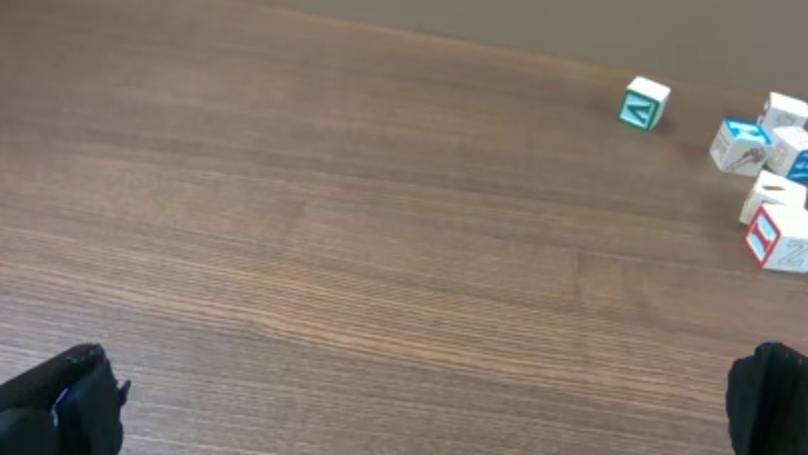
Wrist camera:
tcp to the pale cube located at (786, 237) along the approach axis, how far
Measure in mm.
Around 255 mm forward.
In order to align with the pale cube located at (786, 237), should the arm translate left or right?
Right, no doubt.
